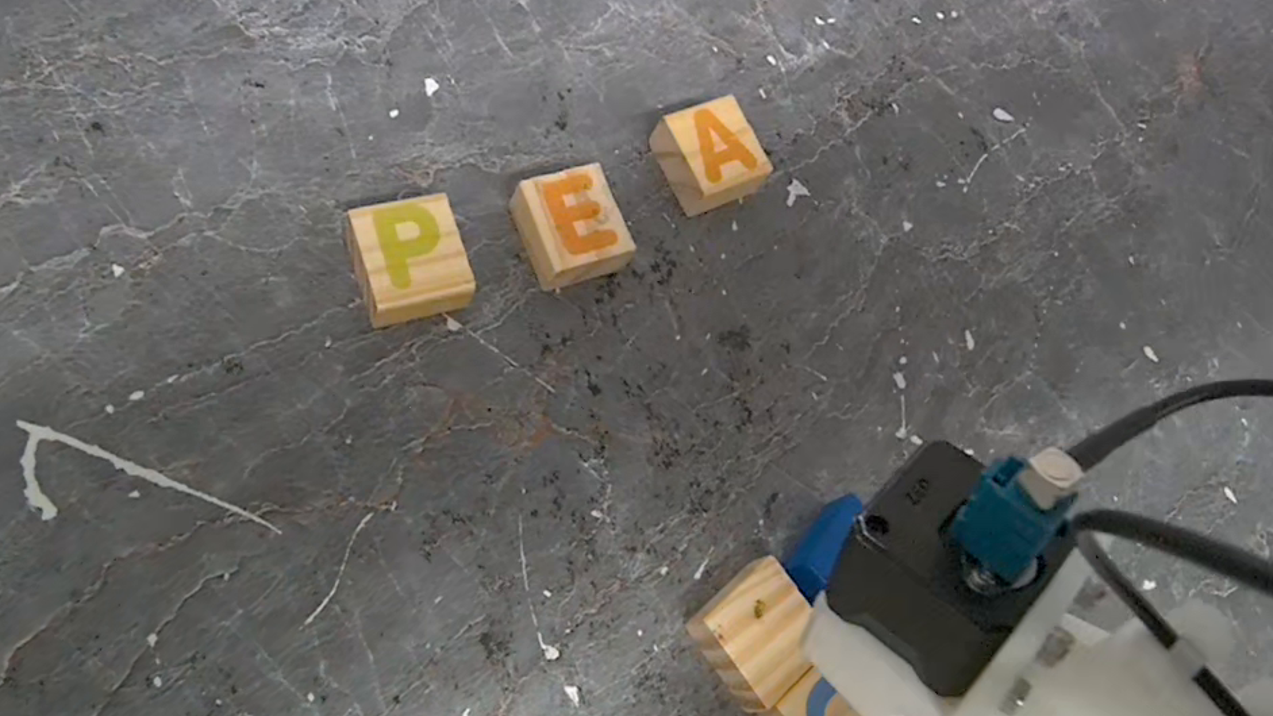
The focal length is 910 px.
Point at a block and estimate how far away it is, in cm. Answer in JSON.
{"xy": [711, 153], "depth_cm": 30.0}
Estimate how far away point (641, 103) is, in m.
0.315
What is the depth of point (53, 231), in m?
0.246
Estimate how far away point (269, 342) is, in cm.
25.4
